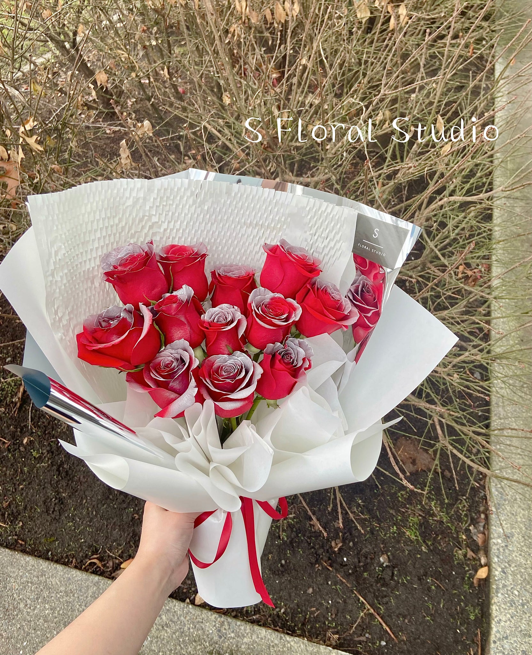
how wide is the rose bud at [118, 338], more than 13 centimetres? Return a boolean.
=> false
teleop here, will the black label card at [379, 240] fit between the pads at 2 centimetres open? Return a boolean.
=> false
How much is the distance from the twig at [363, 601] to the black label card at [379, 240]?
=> 57.7 centimetres
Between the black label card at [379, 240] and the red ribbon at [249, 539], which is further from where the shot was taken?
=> the red ribbon
